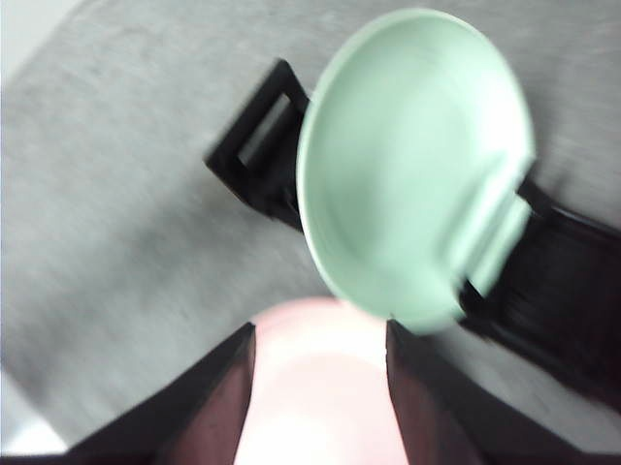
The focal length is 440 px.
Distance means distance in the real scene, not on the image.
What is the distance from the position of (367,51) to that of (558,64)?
0.246 meters

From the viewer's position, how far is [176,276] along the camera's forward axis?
0.436m

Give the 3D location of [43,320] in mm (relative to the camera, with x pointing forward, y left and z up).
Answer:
(466, 291, -95)

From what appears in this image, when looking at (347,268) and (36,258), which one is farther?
(36,258)

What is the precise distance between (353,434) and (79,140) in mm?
488

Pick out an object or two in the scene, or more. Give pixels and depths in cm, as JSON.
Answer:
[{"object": "pink plate", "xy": [315, 388], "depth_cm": 34.7}]

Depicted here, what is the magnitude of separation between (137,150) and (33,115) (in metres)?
0.215

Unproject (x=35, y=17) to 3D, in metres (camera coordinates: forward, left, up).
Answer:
(0.669, 0.434, 0.328)

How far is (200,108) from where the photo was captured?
51.9cm

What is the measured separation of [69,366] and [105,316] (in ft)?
0.189

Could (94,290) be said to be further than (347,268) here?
Yes

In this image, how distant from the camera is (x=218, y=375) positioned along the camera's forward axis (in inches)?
3.55

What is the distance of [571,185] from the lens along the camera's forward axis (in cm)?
35.3

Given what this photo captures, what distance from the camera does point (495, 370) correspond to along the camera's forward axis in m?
0.318

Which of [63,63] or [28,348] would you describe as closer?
[28,348]

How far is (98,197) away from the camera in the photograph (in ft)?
1.682

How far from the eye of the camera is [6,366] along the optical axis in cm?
45.6

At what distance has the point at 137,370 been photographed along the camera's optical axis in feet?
1.341
